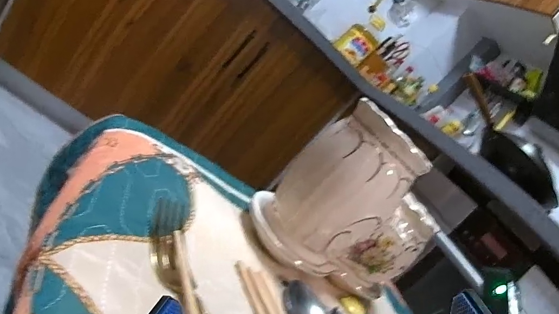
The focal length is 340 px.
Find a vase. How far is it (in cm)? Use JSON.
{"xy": [351, 193], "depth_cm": 25.1}
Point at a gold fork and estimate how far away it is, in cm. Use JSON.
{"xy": [189, 280], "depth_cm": 18.0}
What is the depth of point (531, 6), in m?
0.986
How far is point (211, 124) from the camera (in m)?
1.066
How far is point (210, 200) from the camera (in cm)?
27.2
